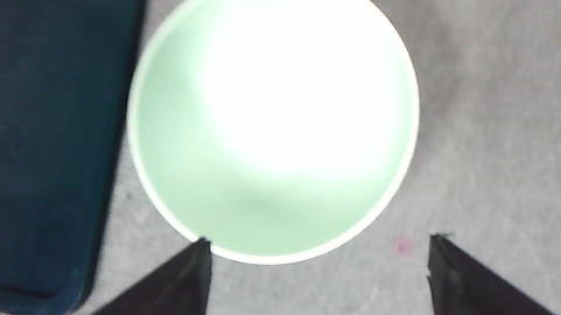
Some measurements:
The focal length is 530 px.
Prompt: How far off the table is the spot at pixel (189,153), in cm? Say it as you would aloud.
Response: two centimetres

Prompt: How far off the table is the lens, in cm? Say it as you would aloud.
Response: twenty-eight centimetres

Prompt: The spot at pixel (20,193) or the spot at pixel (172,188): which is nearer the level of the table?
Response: the spot at pixel (20,193)

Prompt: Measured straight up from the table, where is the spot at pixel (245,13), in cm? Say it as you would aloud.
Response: three centimetres

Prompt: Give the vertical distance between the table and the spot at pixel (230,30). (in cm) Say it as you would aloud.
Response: two centimetres

